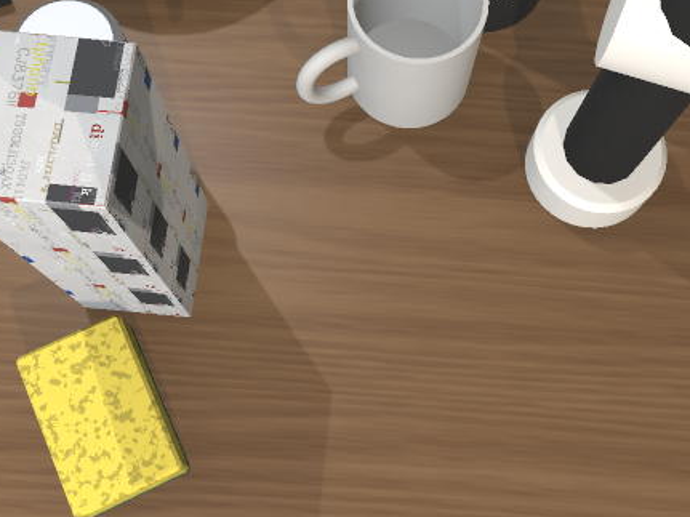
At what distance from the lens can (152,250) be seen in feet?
1.373

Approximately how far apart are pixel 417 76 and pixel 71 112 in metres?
0.206

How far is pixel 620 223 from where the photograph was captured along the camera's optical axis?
542mm

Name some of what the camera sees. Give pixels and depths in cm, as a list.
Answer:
- mug [405, 20]: 57.4 cm
- sponge [101, 416]: 48.2 cm
- box [80, 170]: 34.3 cm

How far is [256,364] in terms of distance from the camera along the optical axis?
0.519 meters

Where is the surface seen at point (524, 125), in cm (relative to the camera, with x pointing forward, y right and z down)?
(55.9, 11.0, -8.2)

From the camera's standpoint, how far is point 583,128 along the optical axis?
0.476 meters

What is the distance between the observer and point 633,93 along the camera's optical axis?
1.355 feet

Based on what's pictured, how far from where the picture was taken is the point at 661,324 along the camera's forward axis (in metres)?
0.525

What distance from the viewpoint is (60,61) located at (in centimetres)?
35.5

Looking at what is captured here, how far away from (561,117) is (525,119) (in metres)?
0.040

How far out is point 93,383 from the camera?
487mm

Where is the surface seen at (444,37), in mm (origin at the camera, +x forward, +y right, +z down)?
(570, 62, -139)
